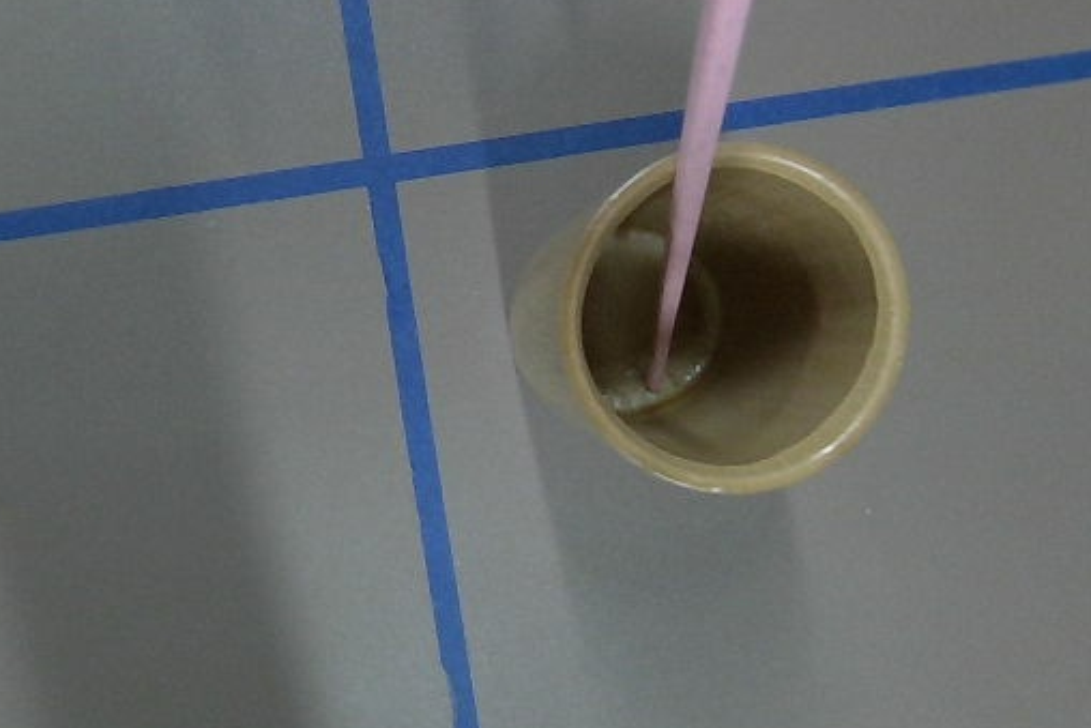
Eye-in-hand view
**Question:** Would the tan cup be left of centre in a horizontally flipped copy of this image?
**Answer:** Yes

**Question:** Would panning the wrist camera slightly left bring the tan cup nearer the image centre?
**Answer:** No

